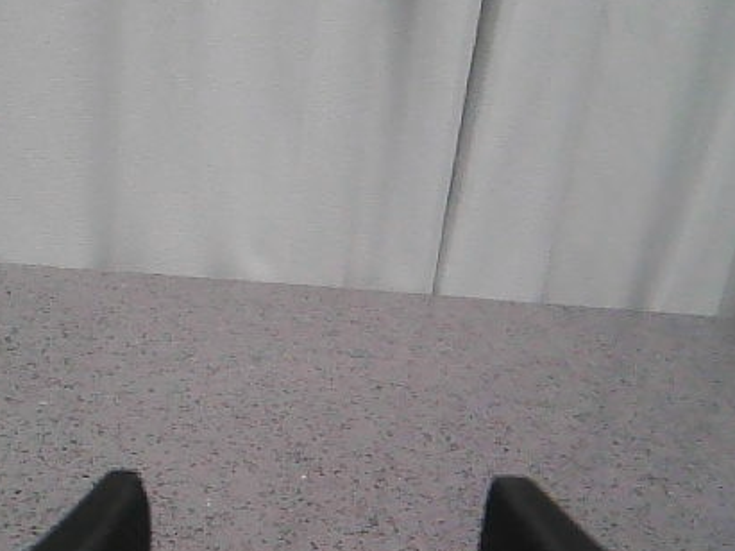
Taking depth into account, the surface at [254, 156] and the surface at [102, 111] are 105 mm apart.
Taking depth into account, the surface at [498, 95] and the surface at [514, 213] are 93 mm apart.
Taking depth into account, the surface at [383, 548] and the surface at [378, 494] are 40 mm apart.
